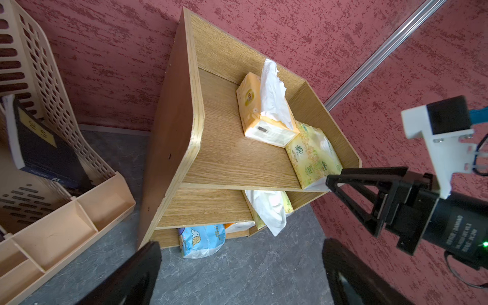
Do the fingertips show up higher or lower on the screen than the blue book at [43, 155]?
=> The fingertips are lower in the 2D image.
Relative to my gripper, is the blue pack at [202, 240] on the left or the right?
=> For the blue pack at [202, 240], it's left.
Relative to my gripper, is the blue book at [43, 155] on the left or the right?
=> For the blue book at [43, 155], it's left.
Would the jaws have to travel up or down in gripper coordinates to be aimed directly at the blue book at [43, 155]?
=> In the tool frame, pointing straight at the blue book at [43, 155] requires the gripper to move down.
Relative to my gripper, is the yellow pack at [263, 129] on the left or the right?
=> For the yellow pack at [263, 129], it's right.
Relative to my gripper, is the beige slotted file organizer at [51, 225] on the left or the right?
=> For the beige slotted file organizer at [51, 225], it's left.
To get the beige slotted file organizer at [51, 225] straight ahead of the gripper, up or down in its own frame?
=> In the tool frame, the vertical direction toward the beige slotted file organizer at [51, 225] is down.
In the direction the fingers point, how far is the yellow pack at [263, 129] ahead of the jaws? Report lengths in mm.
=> 215 mm more.
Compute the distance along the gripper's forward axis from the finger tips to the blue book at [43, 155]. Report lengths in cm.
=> 20.2 cm in the pointing direction.
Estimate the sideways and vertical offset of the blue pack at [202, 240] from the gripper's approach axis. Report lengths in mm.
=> The sideways and vertical offset from the gripper's axis to the blue pack at [202, 240] is 98 mm to the left and 285 mm down.
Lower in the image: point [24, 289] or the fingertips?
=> In the image, point [24, 289] appears lower than the fingertips.
